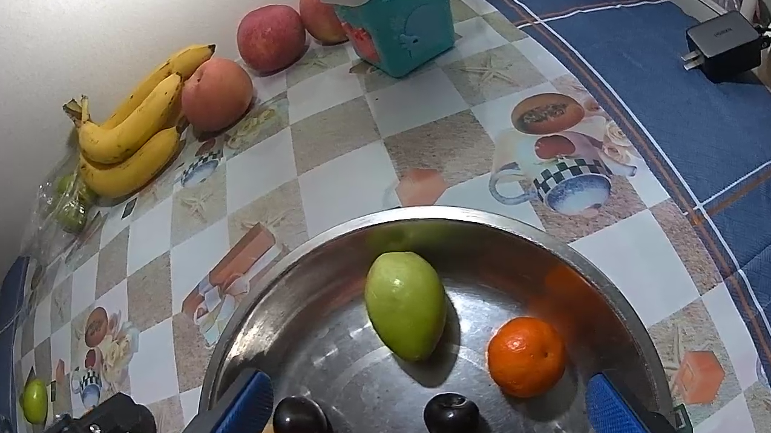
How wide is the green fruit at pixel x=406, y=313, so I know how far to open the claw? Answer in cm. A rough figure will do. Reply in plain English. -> Looks like 4 cm.
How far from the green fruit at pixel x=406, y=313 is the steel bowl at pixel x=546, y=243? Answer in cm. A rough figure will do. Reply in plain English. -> Best guess: 7 cm.
